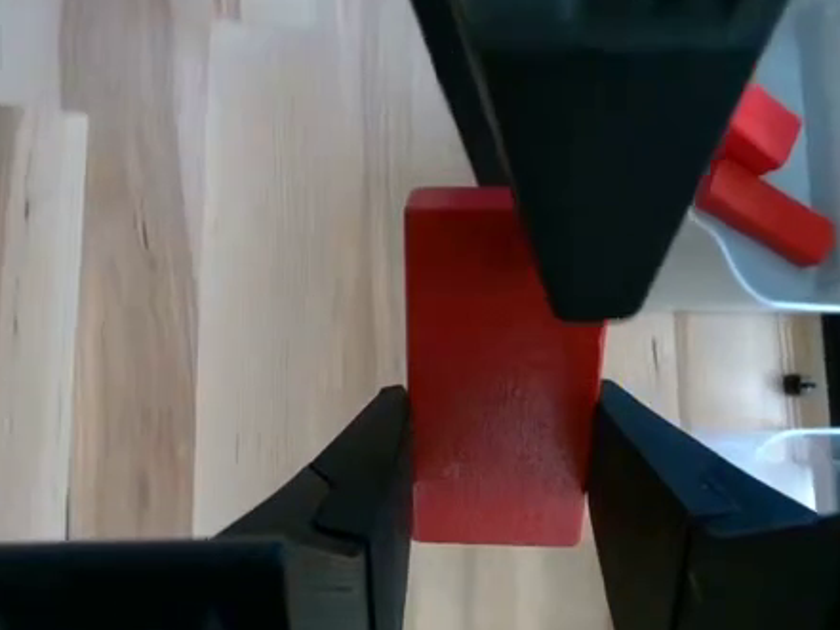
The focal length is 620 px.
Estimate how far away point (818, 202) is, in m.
0.33
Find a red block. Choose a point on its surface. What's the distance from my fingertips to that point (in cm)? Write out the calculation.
Where the fingertips would meet: at (493, 409), depth ≈ 10.9 cm
Red block: at (498, 372), depth ≈ 9.4 cm
Ahead = object depth - fingertip depth = 9.4 - 10.9 = -1.5 cm
Right of the fingertips ≈ -0.1 cm
Down from the fingertips ≈ -0.8 cm
Straight-line distance = √(ahead² + right² + down²) = √((-1.5)² + (-0.1)² + (-0.8)²) = 1.7 cm
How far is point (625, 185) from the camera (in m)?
0.07
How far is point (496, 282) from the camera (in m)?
0.09
